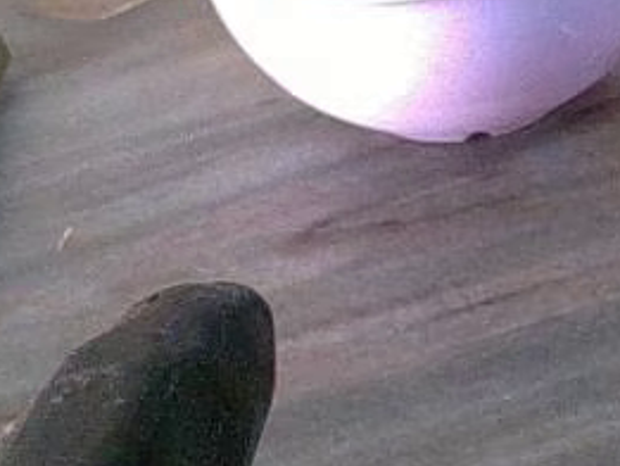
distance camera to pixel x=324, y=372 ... 21.6 cm.
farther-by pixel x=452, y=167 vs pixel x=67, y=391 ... 19.0 cm.
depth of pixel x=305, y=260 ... 25.0 cm.
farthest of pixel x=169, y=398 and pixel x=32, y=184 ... Pixel x=32, y=184.
